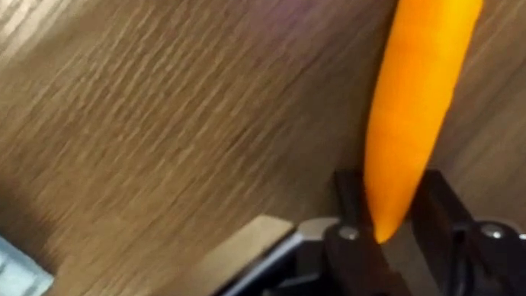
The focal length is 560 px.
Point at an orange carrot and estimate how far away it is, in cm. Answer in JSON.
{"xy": [421, 49], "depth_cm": 15.1}
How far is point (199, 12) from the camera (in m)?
0.16
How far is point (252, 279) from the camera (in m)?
0.11
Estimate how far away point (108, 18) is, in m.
0.16
